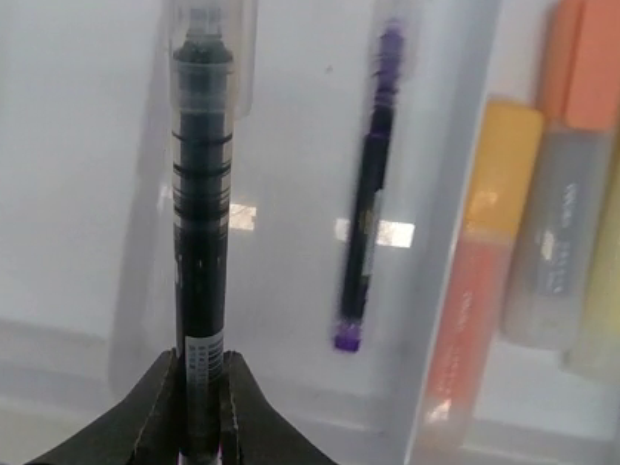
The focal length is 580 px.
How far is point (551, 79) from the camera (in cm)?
18.9
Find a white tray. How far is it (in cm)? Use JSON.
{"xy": [11, 271], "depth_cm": 22.9}
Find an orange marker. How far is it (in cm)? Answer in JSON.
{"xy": [508, 148], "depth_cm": 18.6}
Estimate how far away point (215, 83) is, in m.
0.087
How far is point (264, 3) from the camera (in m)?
0.205
